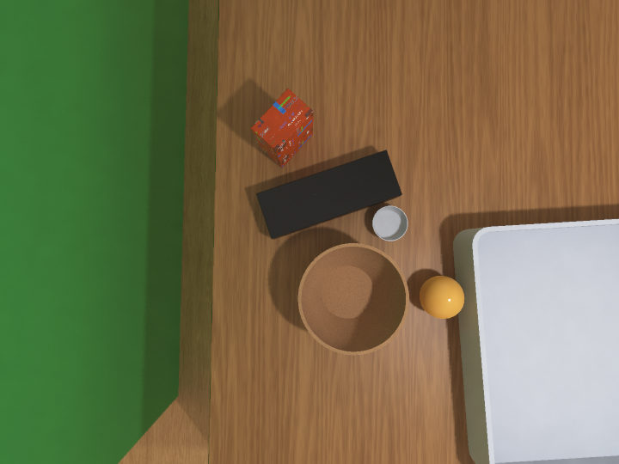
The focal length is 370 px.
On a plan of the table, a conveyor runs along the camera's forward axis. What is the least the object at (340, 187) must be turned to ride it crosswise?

Roughly 19 degrees.

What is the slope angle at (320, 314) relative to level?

Roughly 60 degrees.

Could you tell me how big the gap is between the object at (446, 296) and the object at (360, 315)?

Roughly 0.04 m.

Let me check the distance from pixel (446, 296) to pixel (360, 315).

Roughly 0.14 m.

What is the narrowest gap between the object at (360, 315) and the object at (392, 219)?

Roughly 0.04 m.

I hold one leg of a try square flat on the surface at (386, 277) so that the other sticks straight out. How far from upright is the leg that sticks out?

Roughly 65 degrees.

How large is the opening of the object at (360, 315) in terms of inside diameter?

Roughly 0.15 m.

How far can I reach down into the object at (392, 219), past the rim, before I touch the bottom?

Roughly 0.02 m.

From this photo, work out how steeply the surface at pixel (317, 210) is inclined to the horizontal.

Roughly 0 degrees.

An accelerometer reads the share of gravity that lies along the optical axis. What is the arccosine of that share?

Roughly 2 degrees.

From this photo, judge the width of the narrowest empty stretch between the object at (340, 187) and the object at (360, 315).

Roughly 0.05 m.

